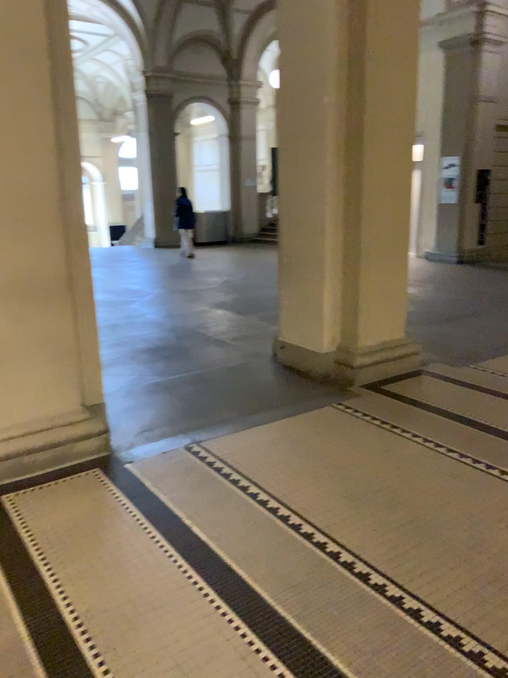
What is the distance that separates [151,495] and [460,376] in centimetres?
268

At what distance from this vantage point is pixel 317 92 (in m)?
4.05

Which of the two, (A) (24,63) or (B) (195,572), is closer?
(B) (195,572)

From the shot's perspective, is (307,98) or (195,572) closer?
(195,572)

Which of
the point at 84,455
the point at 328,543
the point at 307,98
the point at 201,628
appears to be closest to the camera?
the point at 201,628

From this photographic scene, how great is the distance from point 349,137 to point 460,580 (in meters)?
3.05

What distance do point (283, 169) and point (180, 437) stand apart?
88.1 inches

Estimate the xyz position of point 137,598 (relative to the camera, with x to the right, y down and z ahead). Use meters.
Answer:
(-0.42, 0.92, 2.01)

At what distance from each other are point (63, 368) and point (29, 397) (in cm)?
23

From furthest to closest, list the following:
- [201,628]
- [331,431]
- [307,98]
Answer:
[307,98] → [331,431] → [201,628]

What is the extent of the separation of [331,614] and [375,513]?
2.21 ft

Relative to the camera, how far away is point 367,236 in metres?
4.21

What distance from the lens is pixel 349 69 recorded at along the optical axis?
3963 mm

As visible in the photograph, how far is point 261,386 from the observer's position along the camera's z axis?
4293 millimetres

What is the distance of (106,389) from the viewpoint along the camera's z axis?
4.28 meters

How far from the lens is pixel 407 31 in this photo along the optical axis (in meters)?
3.99

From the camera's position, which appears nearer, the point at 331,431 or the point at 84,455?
the point at 84,455

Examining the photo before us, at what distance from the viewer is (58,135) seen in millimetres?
2840

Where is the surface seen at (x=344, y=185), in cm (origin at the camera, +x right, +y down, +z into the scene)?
(65, -111, 416)

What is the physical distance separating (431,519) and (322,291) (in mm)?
2241

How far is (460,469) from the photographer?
293 centimetres

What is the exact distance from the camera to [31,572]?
2.17m

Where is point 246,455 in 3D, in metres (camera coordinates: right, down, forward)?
(-0.05, 0.65, 3.12)
